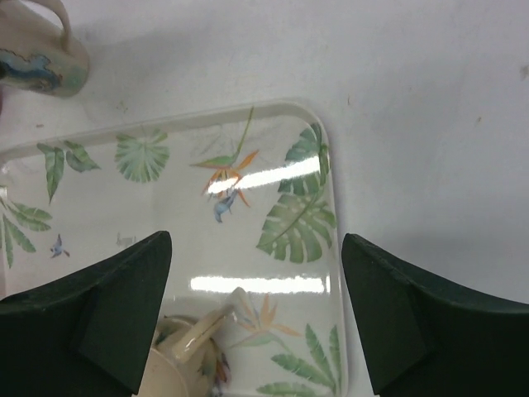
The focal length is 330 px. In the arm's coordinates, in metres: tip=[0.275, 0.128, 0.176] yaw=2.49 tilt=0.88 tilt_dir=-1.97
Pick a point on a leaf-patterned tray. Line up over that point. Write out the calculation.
Leaf-patterned tray: pixel (235, 181)
Where the gripper would land: (310, 213)
Gap right in the picture ≈ -0.076 m
Gap up in the picture ≈ 0.031 m
Picture right, in the arm's axes = (cos(yaw), sin(yaw)) = (cos(2.49), sin(2.49)) = (-0.795, 0.606)
Picture up, in the arm's axes = (-sin(yaw), cos(yaw)) = (-0.606, -0.795)
Move = gap right * picture right + gap up * picture up = -0.076 * (-0.795, 0.606) + 0.031 * (-0.606, -0.795) = (0.042, -0.071) m
Target = tip + move = (0.275, 0.128) + (0.042, -0.071) = (0.317, 0.057) m
Distance to move = sqrt(0.042^2 + (-0.071)^2) = 0.082 m
Lined up before moving (within 0.02 m)? 0.082 >= 0.02, so no
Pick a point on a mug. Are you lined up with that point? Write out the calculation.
Mug: pixel (43, 59)
Where the gripper would land: (310, 213)
Gap right in the picture ≈ -0.267 m
Gap up in the picture ≈ 0.156 m
Picture right, in the arm's axes = (cos(yaw), sin(yaw)) = (cos(2.49), sin(2.49)) = (-0.795, 0.606)
Picture up, in the arm's axes = (-sin(yaw), cos(yaw)) = (-0.606, -0.795)
Move = gap right * picture right + gap up * picture up = -0.267 * (-0.795, 0.606) + 0.156 * (-0.606, -0.795) = (0.118, -0.286) m
Target = tip + move = (0.275, 0.128) + (0.118, -0.286) = (0.393, -0.158) m
Distance to move = sqrt(0.118^2 + (-0.286)^2) = 0.309 m
Lined up (within 0.02 m)? 0.309 >= 0.02, so no
